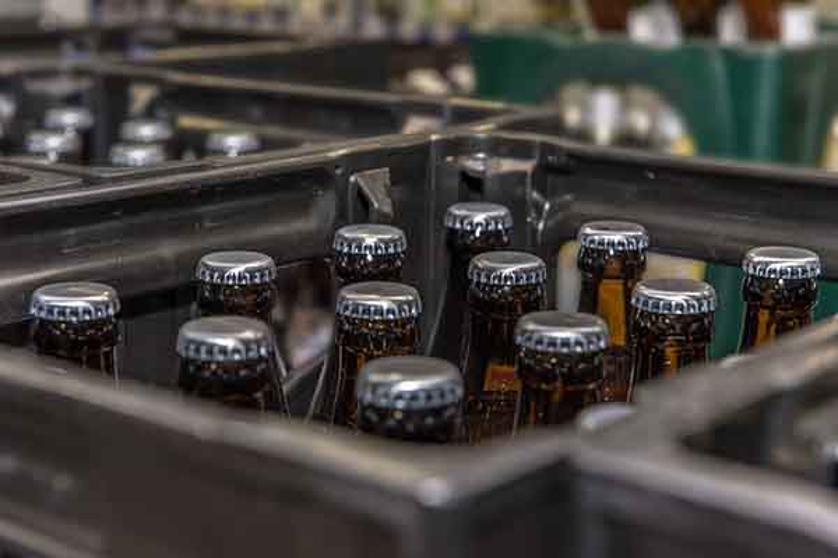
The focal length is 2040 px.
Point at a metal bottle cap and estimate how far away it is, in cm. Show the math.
Position in the image: (409, 384)
Endpoints: (358, 384), (461, 384)
Apparent span = 461 - 358 = 103 px
True span ~ 3.1 cm
Depth = focal length * true span / apparent span = 2040 * 3.1 / 103 = 61.4 cm
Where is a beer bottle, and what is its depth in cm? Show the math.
Position in the image: (496, 338)
Endpoints: (479, 441), (510, 251)
Apparent span = sqrt((510 - 479)**2 + (441 - 251)**2) = 193 px
True span ~ 7.6 cm
Depth = focal length * true span / apparent span = 2040 * 7.6 / 193 = 80.3 cm
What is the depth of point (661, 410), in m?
0.56
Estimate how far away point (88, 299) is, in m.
0.71
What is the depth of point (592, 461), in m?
0.54
